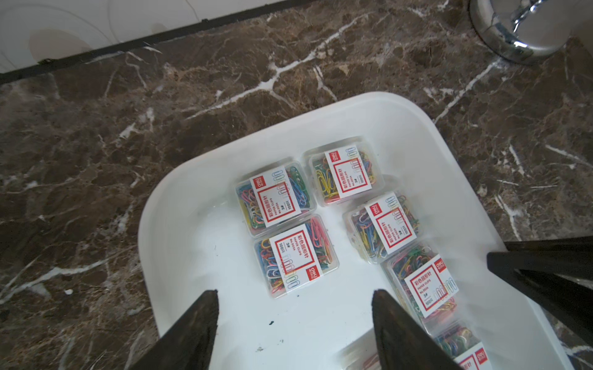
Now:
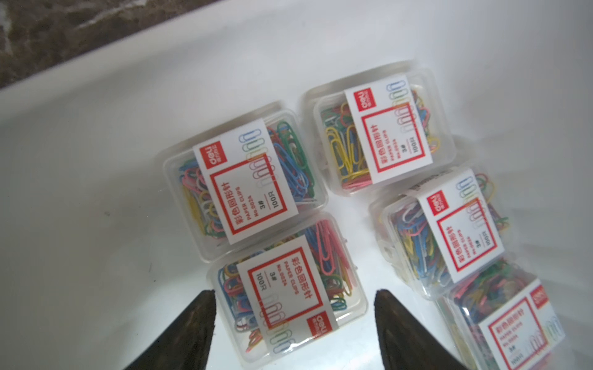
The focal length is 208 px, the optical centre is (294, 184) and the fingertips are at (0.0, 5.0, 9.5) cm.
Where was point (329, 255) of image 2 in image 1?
[318, 238]
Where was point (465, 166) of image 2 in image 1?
[392, 191]
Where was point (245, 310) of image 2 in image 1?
[273, 265]
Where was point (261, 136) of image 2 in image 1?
[282, 173]
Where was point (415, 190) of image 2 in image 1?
[365, 203]
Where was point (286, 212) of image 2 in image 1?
[295, 212]
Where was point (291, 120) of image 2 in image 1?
[297, 166]
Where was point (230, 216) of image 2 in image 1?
[266, 213]
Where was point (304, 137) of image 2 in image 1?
[304, 175]
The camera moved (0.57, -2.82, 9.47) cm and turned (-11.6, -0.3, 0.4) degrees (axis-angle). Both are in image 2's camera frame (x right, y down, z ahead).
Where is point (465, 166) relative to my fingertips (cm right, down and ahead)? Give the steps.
Match in image 1: (392, 191)
Lens distortion: small
With the camera's turn undone = (392, 191) rotated by (11.6, 0.3, -0.4) degrees = (395, 148)
Disparity in x = 395 - 465 = -70 px
Pixels from centre = 395 - 294 = 101 px
Depth = (focal length · move right - pixels from centre · move ahead) / disparity = (208 · 0.57 - 101 · 9.47) / (-70) = (118.56 - 956.47) / (-70) = -837.91 / (-70) = 12.0 cm
Right of the camera = (x - centre x) · depth / focal length = (465 - 294) · 12.0 / 208 = 9.9 cm
Down from the camera = (y - centre y) · depth / focal length = (166 - 184) · 12.0 / 208 = -1.0 cm
Offset = (right, down, depth) - fingertips = (9.9, -1.0, 12.0) - (0.0, 5.0, 9.5) = (9.9, -6.0, 2.5) cm
Would closing now pinch that exact spot? no
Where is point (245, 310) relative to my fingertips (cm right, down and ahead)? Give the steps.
Match in image 1: (273, 265)
Lens distortion: small
With the camera's turn undone = (273, 265) rotated by (11.6, 0.3, -0.4) degrees = (276, 220)
Disparity in y = 220 - 310 = -90 px
Pixels from centre = 220 - 184 = 36 px
Depth = (focal length · move down - pixels from centre · move ahead) / disparity = (208 · (-2.82) - 36 · 9.47) / (-90) = (-586.56 - 340.92) / (-90) = -927.48 / (-90) = 10.3 cm
Right of the camera ≈ -2.4 cm
Down from the camera ≈ 5.9 cm
Offset = (right, down, depth) - fingertips = (-2.4, 5.9, 10.3) - (0.0, 5.0, 9.5) = (-2.4, 0.9, 0.8) cm
Would closing now pinch that exact spot? maybe
